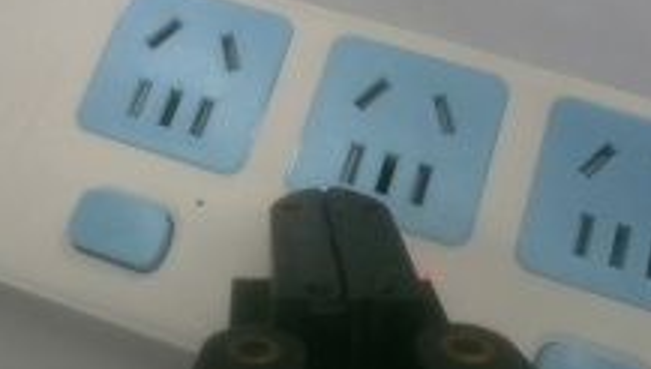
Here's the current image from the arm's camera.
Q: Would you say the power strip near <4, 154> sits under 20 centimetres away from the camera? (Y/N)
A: Y
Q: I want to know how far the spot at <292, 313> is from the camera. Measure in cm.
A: 7.5 centimetres
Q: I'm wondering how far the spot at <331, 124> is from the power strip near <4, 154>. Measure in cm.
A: 6.2 centimetres
